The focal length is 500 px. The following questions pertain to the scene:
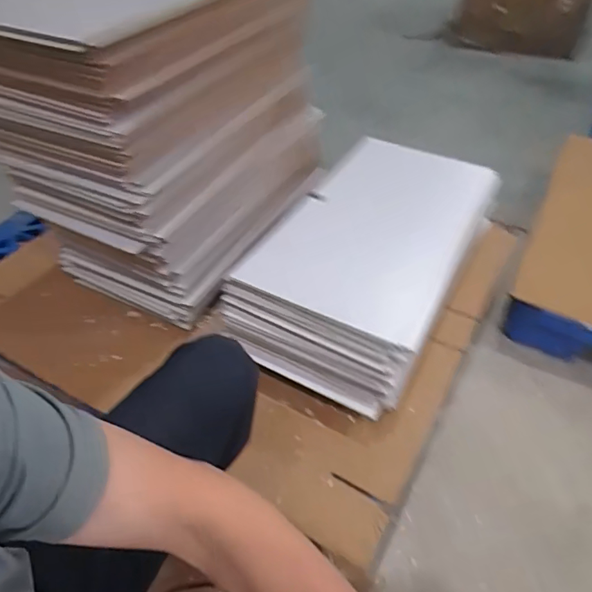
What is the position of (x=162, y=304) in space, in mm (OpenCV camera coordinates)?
(-276, 18, 1010)

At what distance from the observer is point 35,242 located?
4.058 ft

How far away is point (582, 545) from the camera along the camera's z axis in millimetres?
911

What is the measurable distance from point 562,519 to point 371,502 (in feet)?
1.351

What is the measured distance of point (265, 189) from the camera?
115.5cm

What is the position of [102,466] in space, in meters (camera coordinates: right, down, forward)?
(-0.123, 0.108, 0.300)

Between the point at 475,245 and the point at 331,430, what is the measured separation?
0.618 metres

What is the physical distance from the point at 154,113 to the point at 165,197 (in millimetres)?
135

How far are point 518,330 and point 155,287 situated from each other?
0.871m

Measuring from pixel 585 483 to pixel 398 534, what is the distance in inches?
15.70

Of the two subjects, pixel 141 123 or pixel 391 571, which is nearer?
pixel 141 123

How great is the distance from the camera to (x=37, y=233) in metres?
1.250

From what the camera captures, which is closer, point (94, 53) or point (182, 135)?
point (94, 53)

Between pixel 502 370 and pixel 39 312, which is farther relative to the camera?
pixel 502 370

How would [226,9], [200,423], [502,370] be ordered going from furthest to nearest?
[502,370] > [226,9] > [200,423]

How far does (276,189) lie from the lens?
118.9 centimetres

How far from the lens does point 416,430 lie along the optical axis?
922 millimetres

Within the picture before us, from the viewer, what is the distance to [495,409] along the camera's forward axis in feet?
3.636

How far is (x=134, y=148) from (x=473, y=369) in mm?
871

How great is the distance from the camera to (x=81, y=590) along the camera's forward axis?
473 millimetres

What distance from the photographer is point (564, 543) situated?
910 mm

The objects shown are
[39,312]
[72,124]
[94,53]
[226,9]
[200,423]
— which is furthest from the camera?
[39,312]

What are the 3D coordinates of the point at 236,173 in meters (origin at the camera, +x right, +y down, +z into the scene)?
(-0.126, -0.255, 1.053)
